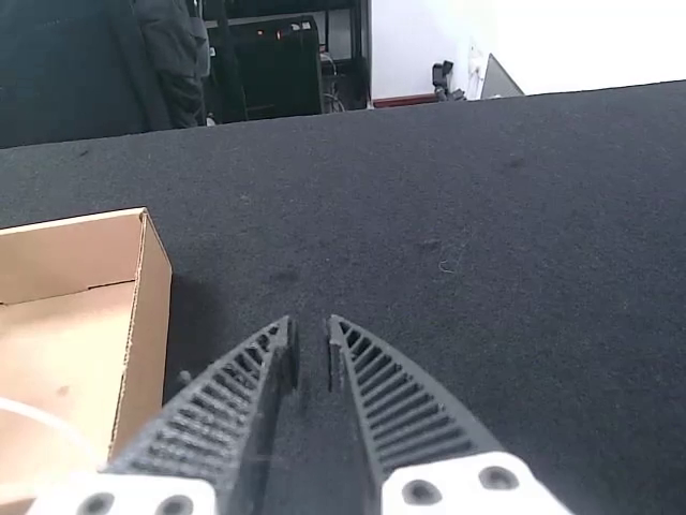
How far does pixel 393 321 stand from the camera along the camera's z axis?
0.250 m

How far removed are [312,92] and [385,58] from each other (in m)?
0.229

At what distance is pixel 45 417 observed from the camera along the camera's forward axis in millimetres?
220

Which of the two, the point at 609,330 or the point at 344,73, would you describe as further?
the point at 344,73

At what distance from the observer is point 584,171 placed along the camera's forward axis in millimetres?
318

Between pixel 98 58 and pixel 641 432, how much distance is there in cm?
63.1

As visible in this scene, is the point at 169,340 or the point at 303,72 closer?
the point at 169,340

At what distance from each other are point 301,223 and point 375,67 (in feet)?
4.047

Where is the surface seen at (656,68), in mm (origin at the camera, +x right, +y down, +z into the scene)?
(344, -198, 522)

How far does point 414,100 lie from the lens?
1457mm

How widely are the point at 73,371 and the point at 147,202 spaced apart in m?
0.124

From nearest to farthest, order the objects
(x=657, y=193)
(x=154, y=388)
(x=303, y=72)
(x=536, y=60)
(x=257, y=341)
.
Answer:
(x=257, y=341) → (x=154, y=388) → (x=657, y=193) → (x=536, y=60) → (x=303, y=72)

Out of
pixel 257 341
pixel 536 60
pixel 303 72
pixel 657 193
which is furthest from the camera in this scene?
pixel 303 72

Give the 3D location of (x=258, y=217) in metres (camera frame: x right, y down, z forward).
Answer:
(-0.049, -0.022, 0.307)

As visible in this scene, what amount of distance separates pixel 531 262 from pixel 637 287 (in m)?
0.053

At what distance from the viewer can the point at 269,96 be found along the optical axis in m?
1.393

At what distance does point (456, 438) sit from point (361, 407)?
0.020 metres

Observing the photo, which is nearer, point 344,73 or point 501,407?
point 501,407

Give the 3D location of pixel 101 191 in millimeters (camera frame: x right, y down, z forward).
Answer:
(-160, -41, 332)

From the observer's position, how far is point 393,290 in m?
0.263

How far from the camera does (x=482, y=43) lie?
3.456 feet

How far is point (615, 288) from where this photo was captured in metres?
0.255

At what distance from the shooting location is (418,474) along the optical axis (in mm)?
81
